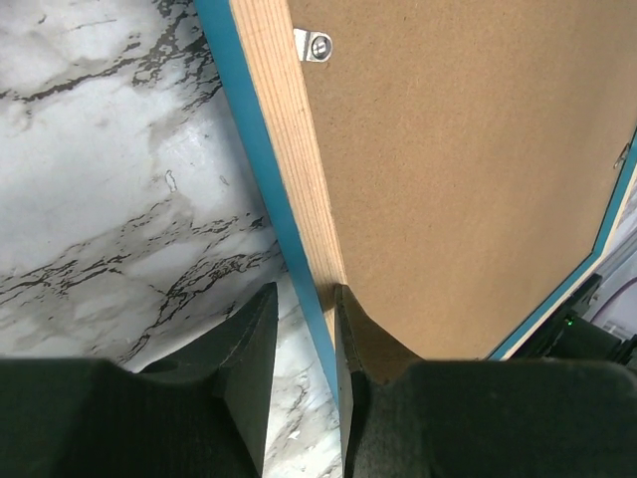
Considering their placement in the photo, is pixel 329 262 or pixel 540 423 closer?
pixel 540 423

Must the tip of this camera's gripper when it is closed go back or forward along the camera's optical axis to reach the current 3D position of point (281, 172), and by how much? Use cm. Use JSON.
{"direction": "back", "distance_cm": 3.8}

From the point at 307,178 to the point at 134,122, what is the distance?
0.048 meters

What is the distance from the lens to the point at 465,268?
0.235 m

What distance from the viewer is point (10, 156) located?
0.284 feet

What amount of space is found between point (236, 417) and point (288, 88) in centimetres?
7.8

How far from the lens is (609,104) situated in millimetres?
257

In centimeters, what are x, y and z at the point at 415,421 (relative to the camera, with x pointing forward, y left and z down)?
(3.2, -0.8, 1.5)

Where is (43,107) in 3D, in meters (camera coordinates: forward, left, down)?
(0.086, 0.062, -0.031)

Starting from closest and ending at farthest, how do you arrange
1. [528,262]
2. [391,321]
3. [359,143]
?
[359,143] → [391,321] → [528,262]

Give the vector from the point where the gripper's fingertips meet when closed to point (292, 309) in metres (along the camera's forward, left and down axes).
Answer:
(0.020, 0.006, 0.010)

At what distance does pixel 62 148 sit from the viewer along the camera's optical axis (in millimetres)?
92

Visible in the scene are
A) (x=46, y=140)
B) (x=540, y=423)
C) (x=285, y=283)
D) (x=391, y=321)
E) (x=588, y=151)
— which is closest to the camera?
(x=540, y=423)

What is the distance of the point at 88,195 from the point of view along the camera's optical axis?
0.328ft

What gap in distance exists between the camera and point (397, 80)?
133 mm

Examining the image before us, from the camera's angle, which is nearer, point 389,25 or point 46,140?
point 46,140

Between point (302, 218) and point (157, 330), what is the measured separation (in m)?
0.062

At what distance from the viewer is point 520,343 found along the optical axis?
1.224ft

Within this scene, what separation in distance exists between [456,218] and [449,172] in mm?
32

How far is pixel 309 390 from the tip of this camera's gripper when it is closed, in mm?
83

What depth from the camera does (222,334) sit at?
0.096 m

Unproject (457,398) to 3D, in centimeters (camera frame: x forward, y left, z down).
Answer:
(3.2, -1.1, 1.3)

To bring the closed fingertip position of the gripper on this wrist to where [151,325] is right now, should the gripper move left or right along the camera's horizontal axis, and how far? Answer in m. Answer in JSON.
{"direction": "left", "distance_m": 0.050}

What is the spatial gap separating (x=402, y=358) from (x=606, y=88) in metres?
0.259

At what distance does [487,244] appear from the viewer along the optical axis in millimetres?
238

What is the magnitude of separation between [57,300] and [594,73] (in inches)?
11.08

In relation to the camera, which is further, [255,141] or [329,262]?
[329,262]
